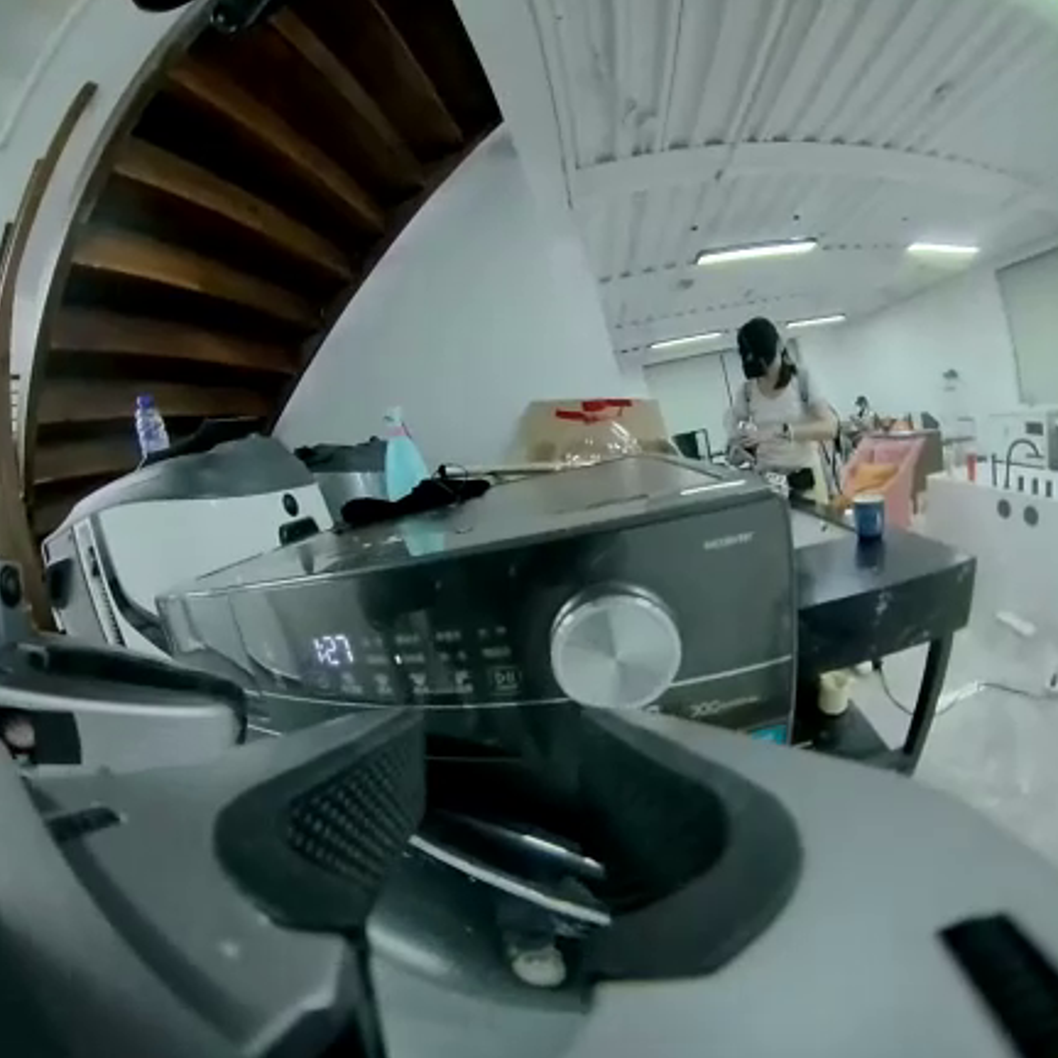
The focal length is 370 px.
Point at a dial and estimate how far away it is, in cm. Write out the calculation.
Pixel: (618, 645)
Edge pixels: (549, 647), (682, 647)
Apparent size = 682 - 549 = 133 px
Real size ≈ 6.5 cm
Distance from the camera = focal length · real size / apparent size = 370 · 6.5 / 133 = 18.1 cm
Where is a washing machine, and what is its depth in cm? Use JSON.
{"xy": [456, 571], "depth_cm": 20.0}
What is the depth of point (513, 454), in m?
1.68
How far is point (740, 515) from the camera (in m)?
0.17
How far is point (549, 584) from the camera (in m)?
0.19
